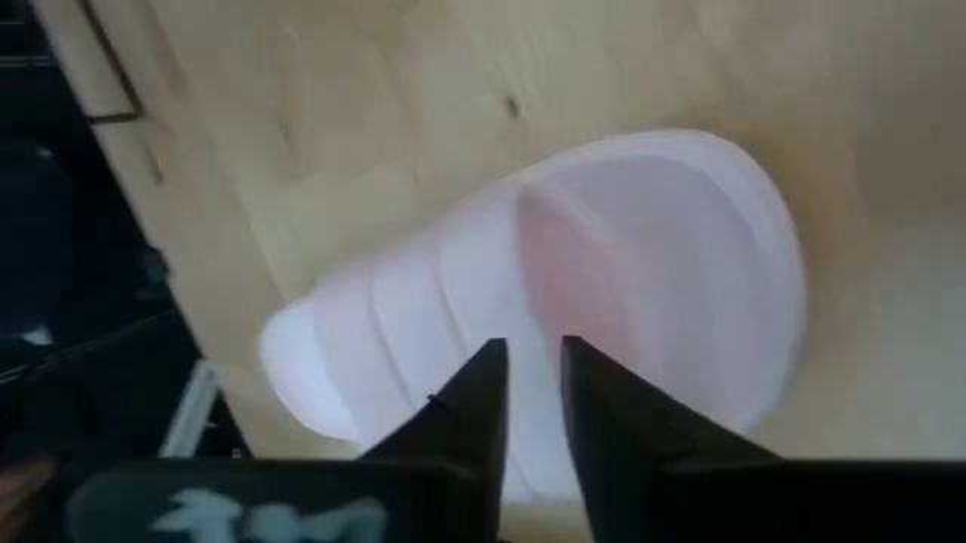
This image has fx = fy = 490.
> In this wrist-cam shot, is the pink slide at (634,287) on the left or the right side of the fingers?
I'm going with right.
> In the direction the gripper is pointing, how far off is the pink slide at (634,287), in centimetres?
3.2 centimetres forward.
